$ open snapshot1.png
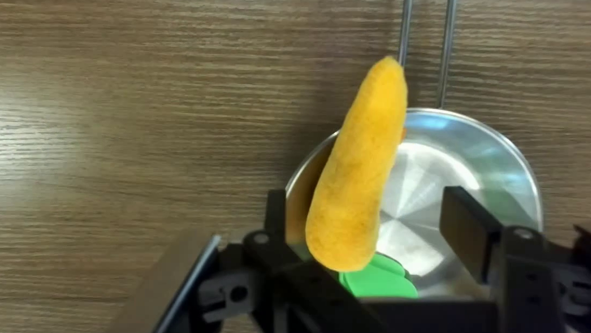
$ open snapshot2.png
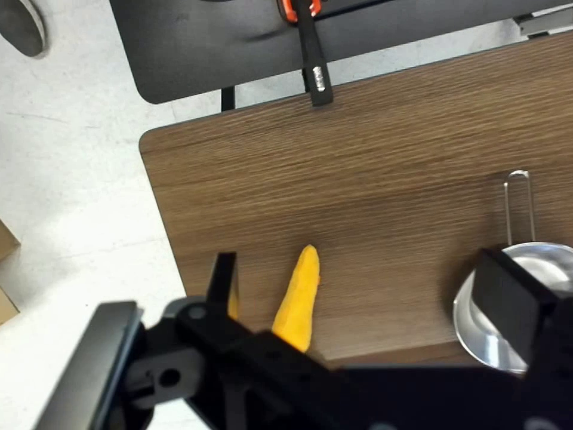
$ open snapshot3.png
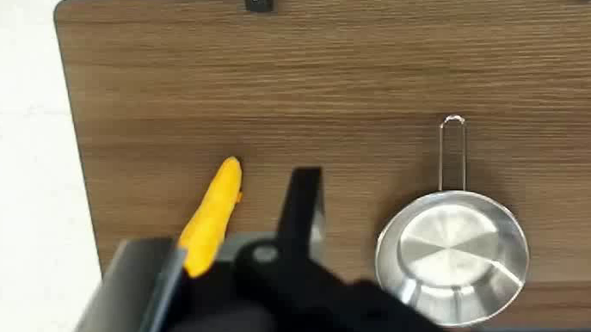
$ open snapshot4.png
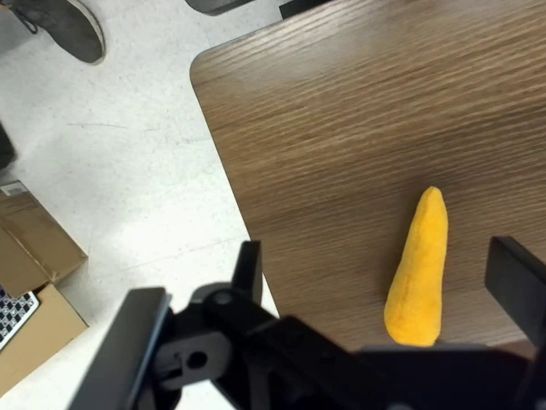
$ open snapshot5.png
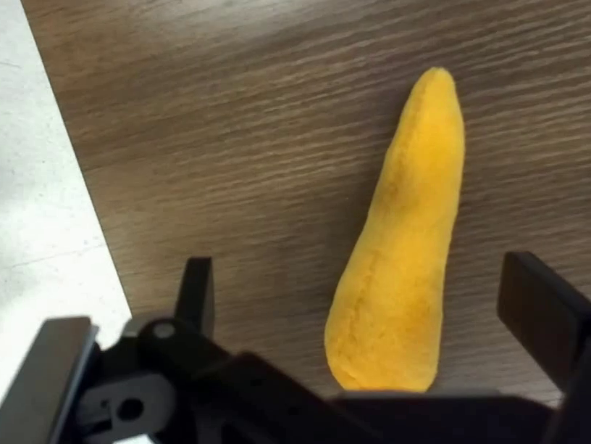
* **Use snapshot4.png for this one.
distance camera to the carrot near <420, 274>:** 26 cm
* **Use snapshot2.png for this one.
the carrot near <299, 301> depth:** 40 cm
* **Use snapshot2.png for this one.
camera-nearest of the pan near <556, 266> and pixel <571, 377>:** pixel <571, 377>
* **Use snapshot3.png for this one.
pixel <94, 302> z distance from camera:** 11 cm
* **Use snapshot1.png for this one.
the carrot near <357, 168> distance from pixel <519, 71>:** 11 cm
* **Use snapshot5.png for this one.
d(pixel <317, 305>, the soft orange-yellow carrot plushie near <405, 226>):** 7 cm
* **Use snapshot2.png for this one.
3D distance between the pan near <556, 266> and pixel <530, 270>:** 2 cm
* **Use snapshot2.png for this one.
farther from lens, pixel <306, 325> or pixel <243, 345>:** pixel <306, 325>
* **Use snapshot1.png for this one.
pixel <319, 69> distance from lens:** 21 cm
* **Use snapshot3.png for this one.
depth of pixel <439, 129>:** 53 cm
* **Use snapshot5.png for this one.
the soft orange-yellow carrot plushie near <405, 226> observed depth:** 17 cm
